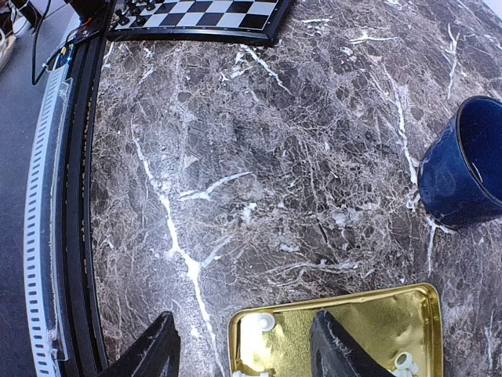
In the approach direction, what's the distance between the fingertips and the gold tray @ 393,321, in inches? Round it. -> 2 inches
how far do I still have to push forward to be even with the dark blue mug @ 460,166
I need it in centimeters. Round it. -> 7 centimeters
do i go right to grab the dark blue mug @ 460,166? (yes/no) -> yes
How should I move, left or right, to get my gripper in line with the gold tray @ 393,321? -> right
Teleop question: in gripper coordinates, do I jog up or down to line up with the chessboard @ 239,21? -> up
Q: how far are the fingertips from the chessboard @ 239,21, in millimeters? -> 337 millimeters
